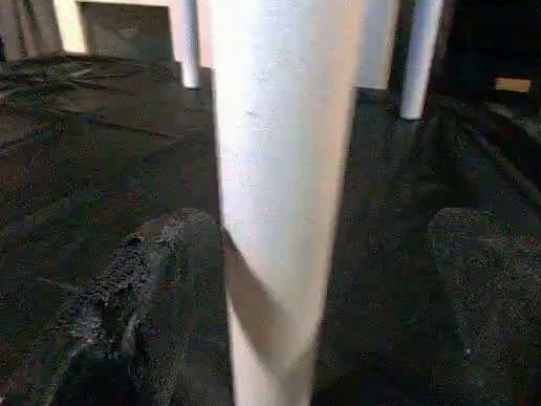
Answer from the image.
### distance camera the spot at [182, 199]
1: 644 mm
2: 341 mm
2: 341 mm

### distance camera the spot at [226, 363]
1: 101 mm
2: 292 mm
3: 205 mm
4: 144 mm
3: 205 mm

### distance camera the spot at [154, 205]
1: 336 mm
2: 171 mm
1: 336 mm

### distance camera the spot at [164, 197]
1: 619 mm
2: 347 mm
2: 347 mm

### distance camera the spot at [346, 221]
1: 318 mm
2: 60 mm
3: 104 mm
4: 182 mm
1: 318 mm

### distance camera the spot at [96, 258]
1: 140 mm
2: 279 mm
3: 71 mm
2: 279 mm

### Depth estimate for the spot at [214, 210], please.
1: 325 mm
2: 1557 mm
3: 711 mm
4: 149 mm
1: 325 mm

